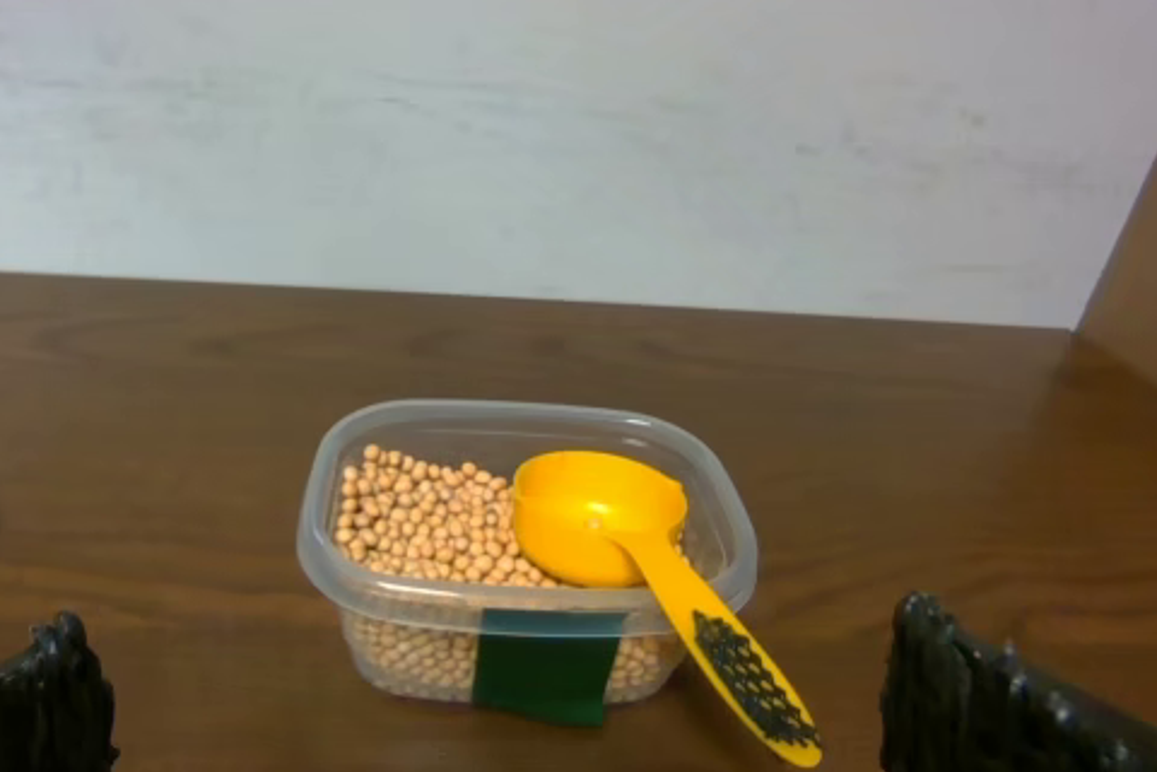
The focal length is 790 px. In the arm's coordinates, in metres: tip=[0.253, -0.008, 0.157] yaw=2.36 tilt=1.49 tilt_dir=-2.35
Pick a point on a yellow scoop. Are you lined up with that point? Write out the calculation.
Yellow scoop: at (596, 517)
Spot straight below the gripper: below the picture
Gap right in the picture ≈ 0.045 m
Gap up in the picture ≈ 0.160 m
Picture right, in the arm's axes = (cos(yaw), sin(yaw)) = (cos(2.36), sin(2.36)) = (-0.710, 0.704)
Picture up, in the arm's axes = (-sin(yaw), cos(yaw)) = (-0.704, -0.710)
Move = gap right × picture right + gap up × picture up = 0.045 × (-0.710, 0.704) + 0.160 × (-0.704, -0.710) = (-0.145, -0.082) m
Target = tip + move = (0.253, -0.008) + (-0.145, -0.082) = (0.108, -0.090) m
Distance to move = √((-0.145)² + (-0.082)²) = 0.167 m
Lined up (within 0.02 m)? 0.167 ≥ 0.02, so no
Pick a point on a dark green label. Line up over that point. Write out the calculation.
Dark green label: at (548, 664)
Spot straight below the gripper: below the picture
Gap right in the picture ≈ 0.029 m
Gap up in the picture ≈ 0.125 m
Picture right, in the arm's axes = (cos(yaw), sin(yaw)) = (cos(2.36), sin(2.36)) = (-0.710, 0.704)
Picture up, in the arm's axes = (-sin(yaw), cos(yaw)) = (-0.704, -0.710)
Move = gap right × picture right + gap up × picture up = 0.029 × (-0.710, 0.704) + 0.125 × (-0.704, -0.710) = (-0.109, -0.068) m
Target = tip + move = (0.253, -0.008) + (-0.109, -0.068) = (0.144, -0.076) m
Distance to move = √((-0.109)² + (-0.068)²) = 0.128 m
Lined up before moving (within 0.02 m)? 0.128 ≥ 0.02, so no
